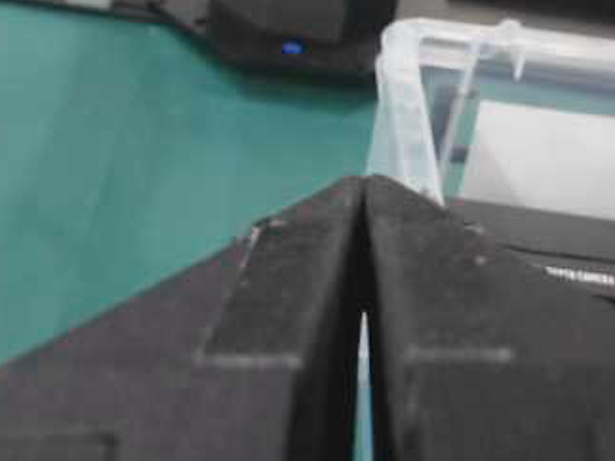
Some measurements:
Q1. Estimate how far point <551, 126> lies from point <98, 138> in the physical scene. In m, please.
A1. Close to 0.273 meters.

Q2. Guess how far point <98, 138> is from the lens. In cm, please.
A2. 67.4 centimeters from the camera.

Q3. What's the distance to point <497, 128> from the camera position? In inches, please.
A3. Close to 20.0 inches.

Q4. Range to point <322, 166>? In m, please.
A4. Estimated at 0.682 meters.

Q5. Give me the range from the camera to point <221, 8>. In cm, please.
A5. About 73.6 centimeters from the camera.

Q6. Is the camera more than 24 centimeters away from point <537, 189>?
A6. Yes

